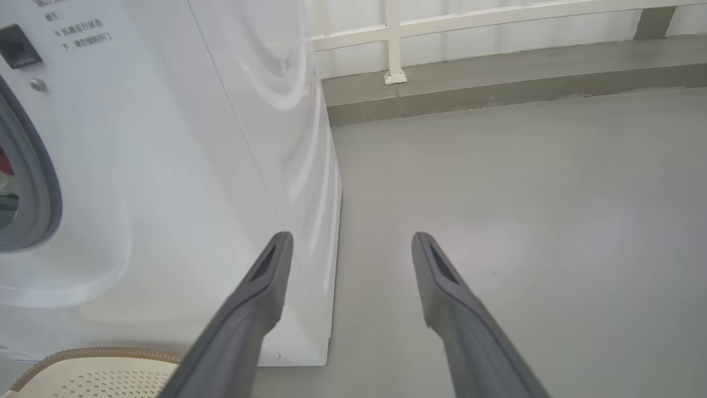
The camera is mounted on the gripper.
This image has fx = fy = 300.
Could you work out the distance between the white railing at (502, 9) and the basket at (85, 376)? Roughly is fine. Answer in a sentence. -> It's about 50 inches.
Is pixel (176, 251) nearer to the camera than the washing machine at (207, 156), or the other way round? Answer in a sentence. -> I'd say the washing machine at (207, 156).
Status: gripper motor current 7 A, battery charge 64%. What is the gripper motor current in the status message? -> The gripper motor current is 7 A.
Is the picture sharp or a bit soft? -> A bit soft and hazy
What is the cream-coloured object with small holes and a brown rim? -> A basket
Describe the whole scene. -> A white front-loading machine stands on a smooth grey floor, with part of a pale woven-look basket in front of it. A white railing runs along a low grey ledge at the back. Two dark grey gripper fingers reach in from the bottom of the view.
